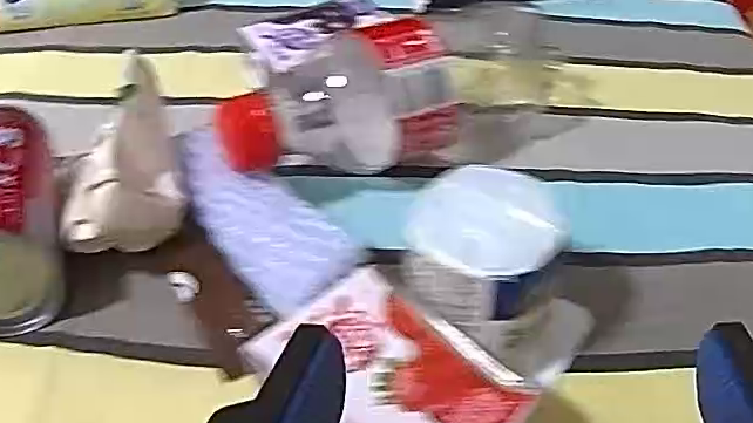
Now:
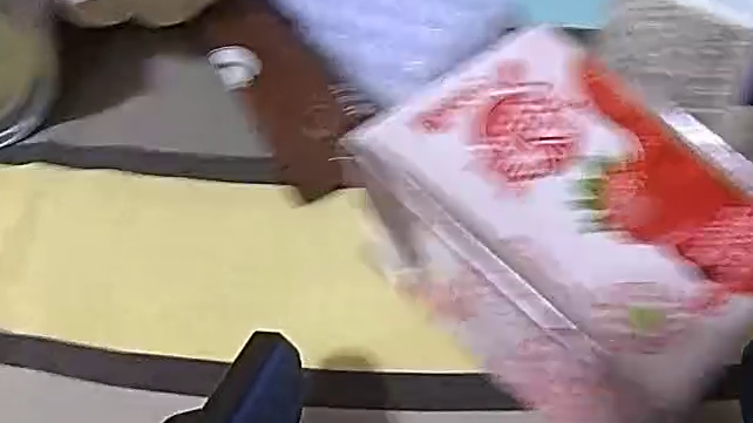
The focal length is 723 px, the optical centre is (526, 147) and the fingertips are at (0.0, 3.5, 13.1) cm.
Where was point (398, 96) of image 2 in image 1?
[285, 313]
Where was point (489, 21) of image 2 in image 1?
[341, 262]
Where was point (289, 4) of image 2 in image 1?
[217, 242]
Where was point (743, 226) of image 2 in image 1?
[481, 400]
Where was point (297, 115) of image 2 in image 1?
[223, 321]
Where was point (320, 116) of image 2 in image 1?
[238, 322]
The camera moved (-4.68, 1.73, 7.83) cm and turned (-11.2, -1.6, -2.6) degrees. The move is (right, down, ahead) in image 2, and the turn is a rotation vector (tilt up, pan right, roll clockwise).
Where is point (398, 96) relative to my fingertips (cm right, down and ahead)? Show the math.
Match in image 1: (285, 313)
Lens distortion: too large to triangulate
Depth by eye ≈ 14.6 cm
Right of the camera = (x - centre x) * depth / focal length = (398 - 526) * 14.6 / 723 = -2.6 cm
Down from the camera = (y - centre y) * depth / focal length = (96 - 147) * 14.6 / 723 = -1.0 cm
Offset = (right, down, depth) - fingertips = (-2.6, -1.0, 14.6) - (0.0, 3.5, 13.1) = (-2.6, -4.5, 1.5) cm
Between the fingers? no
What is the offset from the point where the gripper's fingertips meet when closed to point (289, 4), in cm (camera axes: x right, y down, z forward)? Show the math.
Match in image 1: (217, 242)
Lens distortion: too large to triangulate
Depth by eye ≈ 16.8 cm
Right of the camera ≈ -5.8 cm
Down from the camera ≈ -3.5 cm
Offset = (right, down, depth) - fingertips = (-5.8, -3.5, 16.8) - (0.0, 3.5, 13.1) = (-5.8, -7.0, 3.7) cm
Between the fingers? no
